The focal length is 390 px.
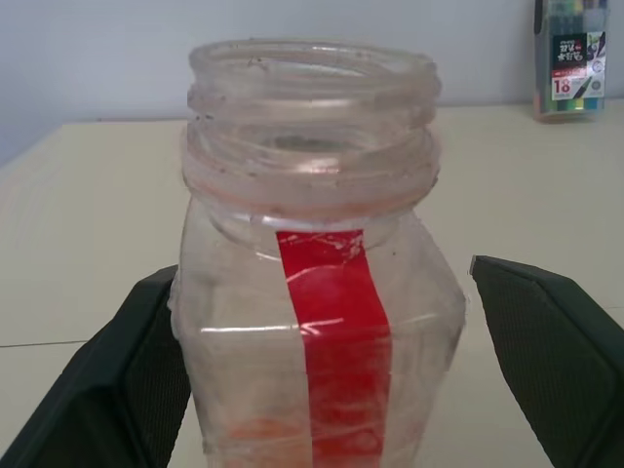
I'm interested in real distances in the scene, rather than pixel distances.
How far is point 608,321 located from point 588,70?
51.0 centimetres

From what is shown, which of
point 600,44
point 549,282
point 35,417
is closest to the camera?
point 35,417

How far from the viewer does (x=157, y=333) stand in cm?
6.8

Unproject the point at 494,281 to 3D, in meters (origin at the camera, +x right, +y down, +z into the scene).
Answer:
(0.043, 0.011, 0.090)

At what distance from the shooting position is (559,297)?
7.1 centimetres

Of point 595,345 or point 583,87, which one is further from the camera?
point 583,87

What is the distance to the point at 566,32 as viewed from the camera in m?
0.442

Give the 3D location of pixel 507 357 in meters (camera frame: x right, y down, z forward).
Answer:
(0.042, 0.027, 0.083)

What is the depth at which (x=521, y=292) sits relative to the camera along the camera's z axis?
80 millimetres

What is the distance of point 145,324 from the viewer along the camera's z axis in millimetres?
67

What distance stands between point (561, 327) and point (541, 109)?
49.0 cm

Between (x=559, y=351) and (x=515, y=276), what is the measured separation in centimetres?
1.9

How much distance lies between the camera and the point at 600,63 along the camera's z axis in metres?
0.444

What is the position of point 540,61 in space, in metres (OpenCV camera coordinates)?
(0.273, -0.209, 0.457)

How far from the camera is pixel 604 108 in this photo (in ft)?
1.650

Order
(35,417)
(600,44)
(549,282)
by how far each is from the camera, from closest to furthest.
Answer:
(35,417), (549,282), (600,44)

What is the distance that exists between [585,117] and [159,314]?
22.85 inches

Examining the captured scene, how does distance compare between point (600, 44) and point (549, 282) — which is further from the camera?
point (600, 44)

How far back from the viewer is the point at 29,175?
1.307ft

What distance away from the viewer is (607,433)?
6.0 cm

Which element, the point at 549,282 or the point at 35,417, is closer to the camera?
the point at 35,417

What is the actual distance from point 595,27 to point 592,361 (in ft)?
1.778
